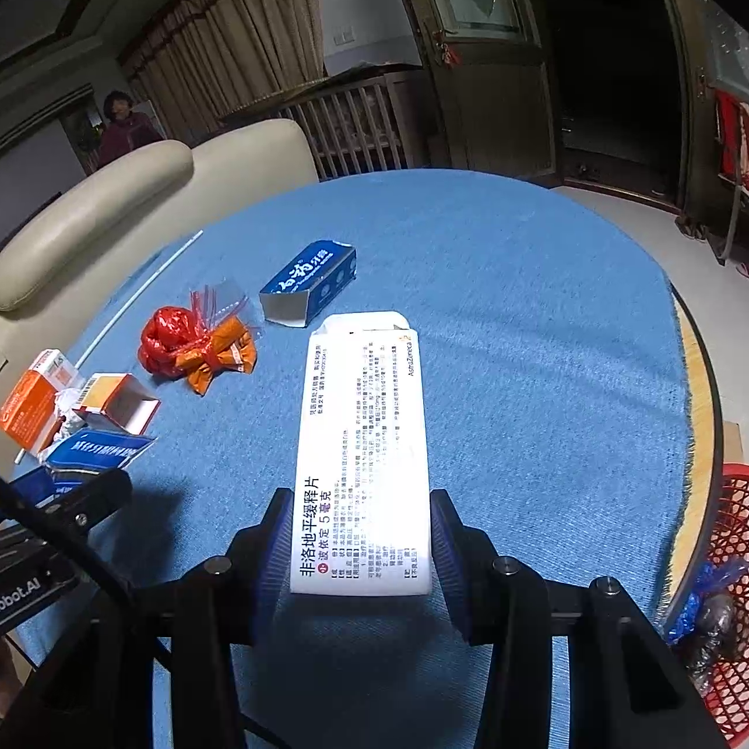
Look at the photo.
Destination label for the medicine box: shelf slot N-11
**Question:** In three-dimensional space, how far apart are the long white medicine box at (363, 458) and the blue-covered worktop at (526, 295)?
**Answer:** 23.1 cm

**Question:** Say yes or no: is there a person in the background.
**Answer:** Yes, at the upper left.

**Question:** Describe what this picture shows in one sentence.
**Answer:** A black gripper holds a white medicine box over a round table with a blue cloth, where several small cartons and a red and orange plastic bundle lie, with a sofa and a person in the background.

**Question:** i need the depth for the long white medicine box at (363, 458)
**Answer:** 12.1 cm

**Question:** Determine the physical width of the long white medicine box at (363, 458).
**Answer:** 4.5 cm

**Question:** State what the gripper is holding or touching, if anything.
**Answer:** The gripper is holding a white medicine box with Chinese text printed on it.

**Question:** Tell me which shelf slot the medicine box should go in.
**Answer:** The medicine box should go in shelf slot N-11.

